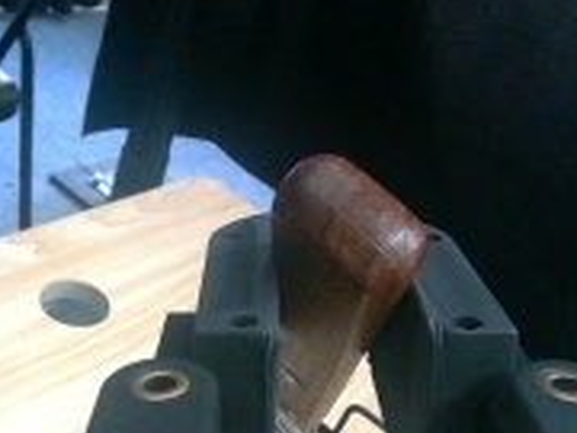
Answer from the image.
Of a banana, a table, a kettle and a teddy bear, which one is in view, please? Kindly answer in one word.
Table
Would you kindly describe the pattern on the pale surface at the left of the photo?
It has a light, streaky wood grain.
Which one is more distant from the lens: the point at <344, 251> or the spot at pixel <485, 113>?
The spot at pixel <485, 113>, by depth.
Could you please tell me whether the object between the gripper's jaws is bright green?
No, it's brown.
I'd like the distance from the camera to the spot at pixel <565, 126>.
Around 1.3 m.
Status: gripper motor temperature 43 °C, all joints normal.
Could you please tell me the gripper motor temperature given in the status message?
43 °C
